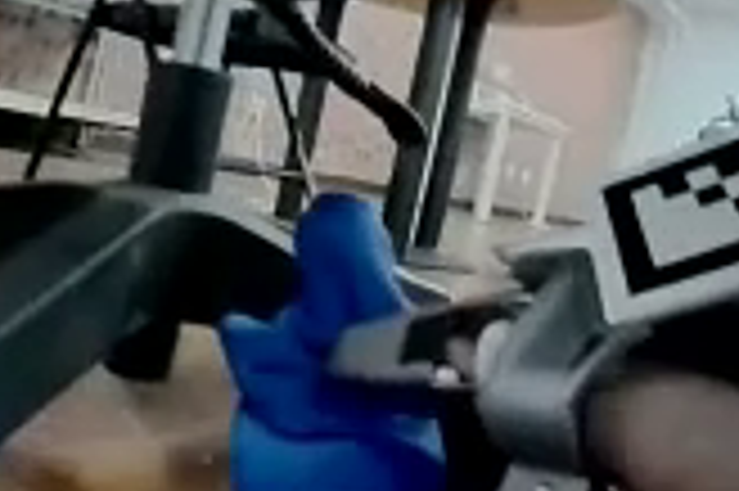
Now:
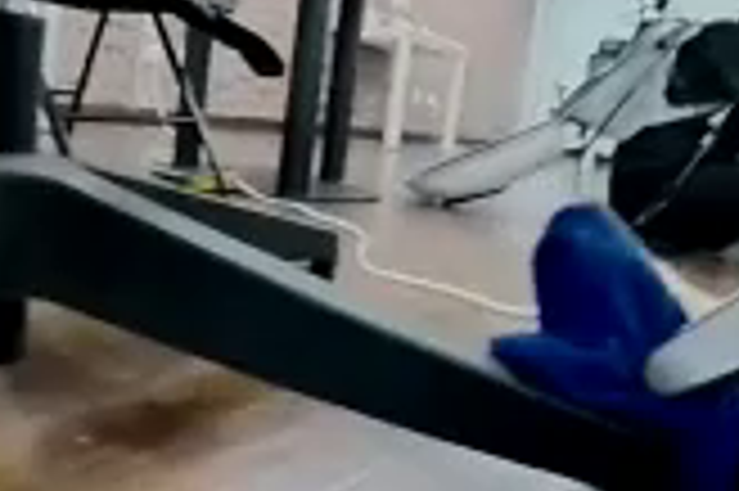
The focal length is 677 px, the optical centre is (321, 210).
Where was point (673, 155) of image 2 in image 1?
out of view
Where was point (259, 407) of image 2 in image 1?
hidden
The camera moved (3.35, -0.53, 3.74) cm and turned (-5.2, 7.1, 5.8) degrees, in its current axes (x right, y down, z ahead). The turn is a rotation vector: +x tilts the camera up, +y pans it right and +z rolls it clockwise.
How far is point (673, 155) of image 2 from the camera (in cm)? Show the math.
In image 1: out of view, so can't triangulate
Depth: about 142.8 cm
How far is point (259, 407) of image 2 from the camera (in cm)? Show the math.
In image 1: hidden, so can't triangulate
Depth: about 45.9 cm
